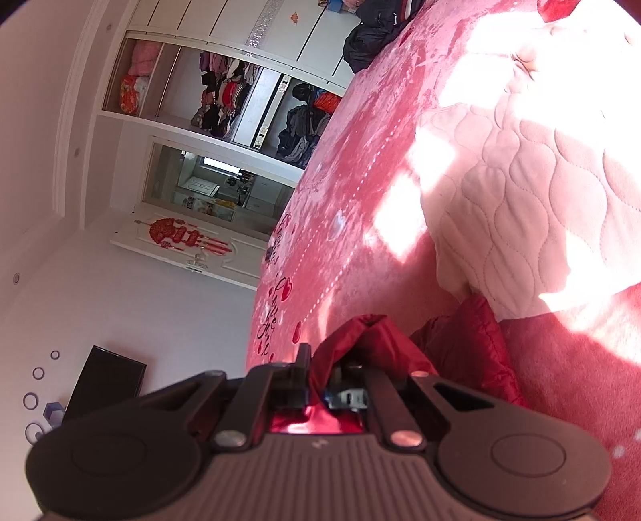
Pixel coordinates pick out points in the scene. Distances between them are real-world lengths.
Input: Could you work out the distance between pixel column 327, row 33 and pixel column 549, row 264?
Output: Roughly 2229 mm in a straight line.
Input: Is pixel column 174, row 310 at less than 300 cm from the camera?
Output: Yes
